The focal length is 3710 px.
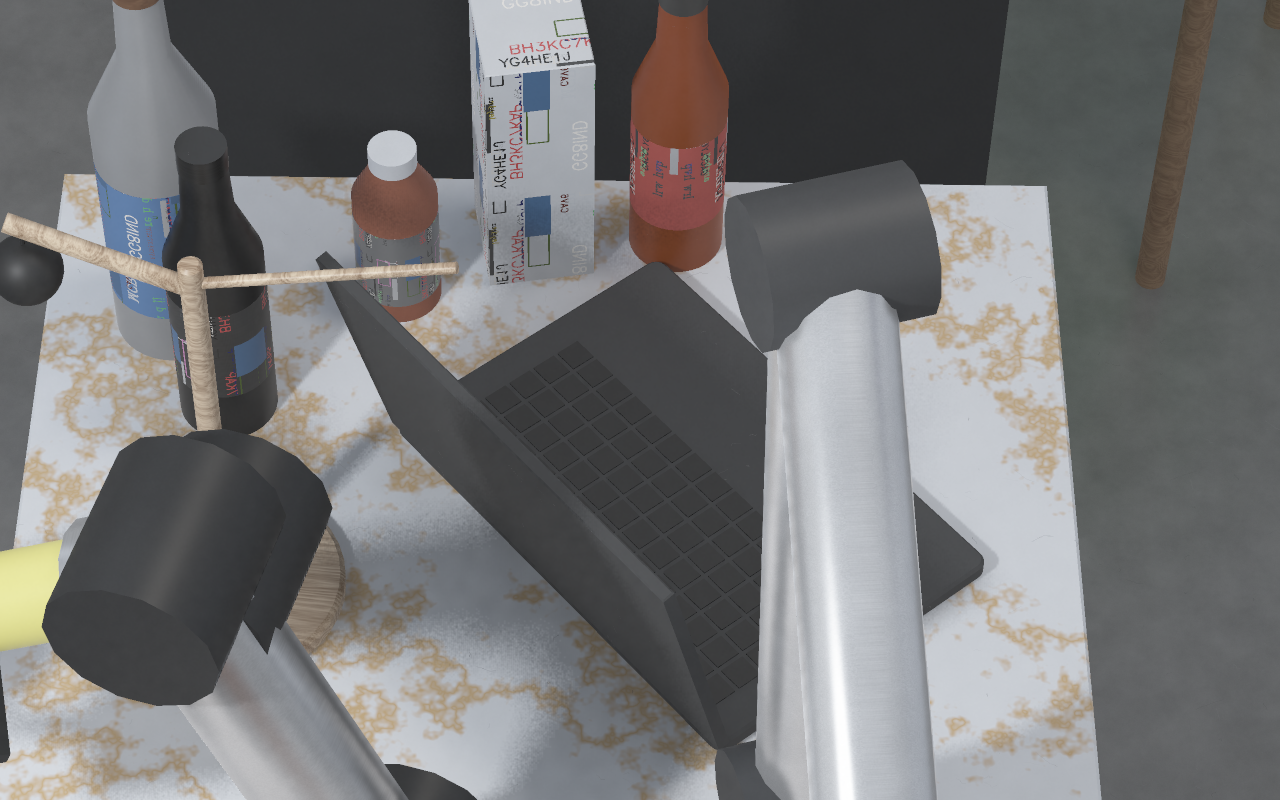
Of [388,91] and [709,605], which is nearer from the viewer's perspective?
[709,605]

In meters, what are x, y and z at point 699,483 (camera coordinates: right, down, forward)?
(0.036, 0.050, 2.244)

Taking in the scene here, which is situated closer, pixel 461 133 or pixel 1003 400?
pixel 1003 400

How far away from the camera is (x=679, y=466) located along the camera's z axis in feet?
7.390

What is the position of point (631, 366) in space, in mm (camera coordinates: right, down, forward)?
(-5, -21, 2303)

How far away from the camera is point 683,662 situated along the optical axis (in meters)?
2.034

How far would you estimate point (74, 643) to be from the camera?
176.8 centimetres

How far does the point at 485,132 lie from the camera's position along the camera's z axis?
225.2cm

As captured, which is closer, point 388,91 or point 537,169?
point 537,169

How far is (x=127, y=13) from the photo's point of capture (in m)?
2.114

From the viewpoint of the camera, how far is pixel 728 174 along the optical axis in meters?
2.905

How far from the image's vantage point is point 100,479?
2256mm

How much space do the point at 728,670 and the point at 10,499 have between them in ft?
4.315

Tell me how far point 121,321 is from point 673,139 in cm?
36.3

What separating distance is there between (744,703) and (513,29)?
431 millimetres

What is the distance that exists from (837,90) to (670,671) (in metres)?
0.853

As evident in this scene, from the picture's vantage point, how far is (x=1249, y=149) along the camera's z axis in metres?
3.611
